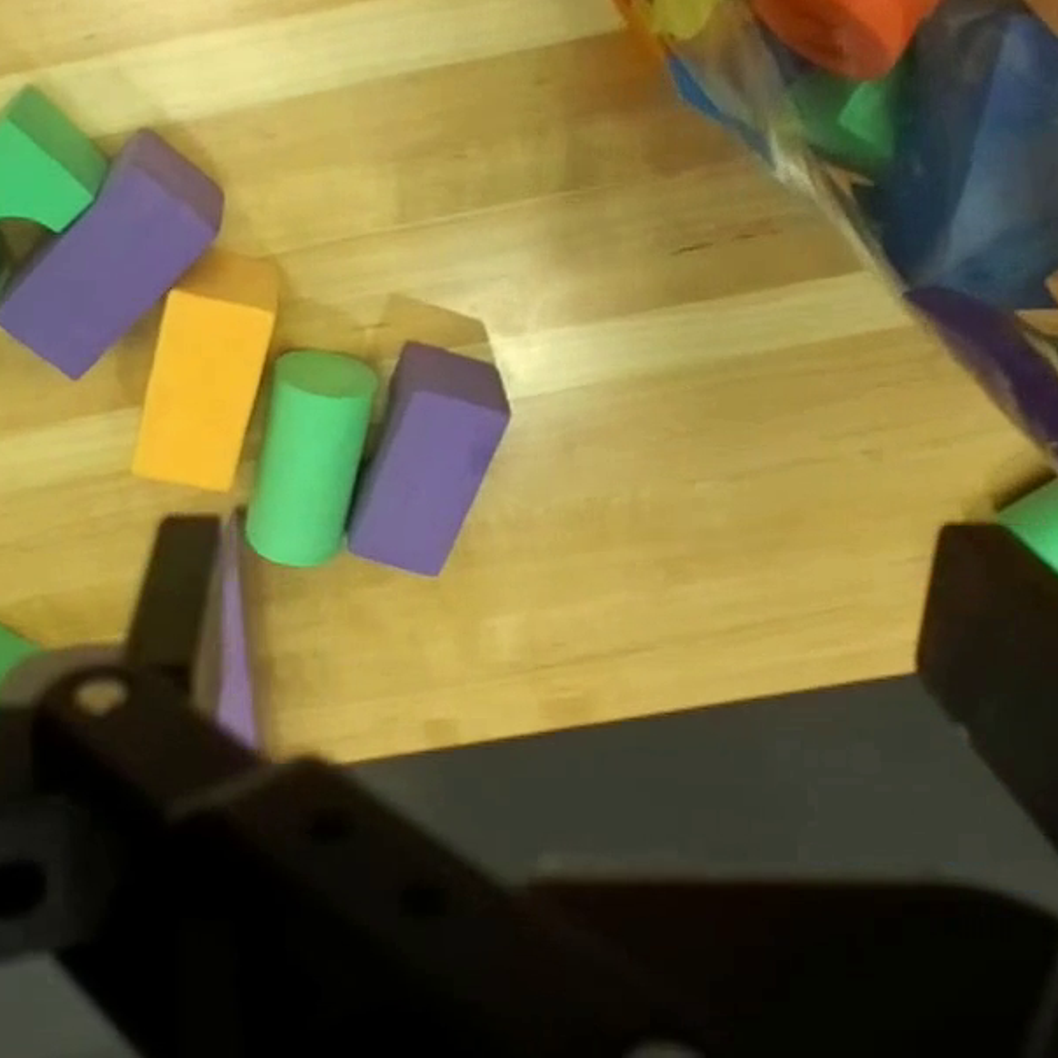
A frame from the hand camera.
Length of the green cylinder (longest side)? Answer in cm. Use a full sentence.
=> At full length, the green cylinder measures close to 8.1 cm.
How far does the camera sit from the green cylinder? Answer in cm. Use a full sentence.
=> The estimated depth of the green cylinder from the camera is 45.5 cm.
Hey, how wide's the green cylinder? Answer in cm. Use a full sentence.
=> The green cylinder is approximately 3.6 cm in width.
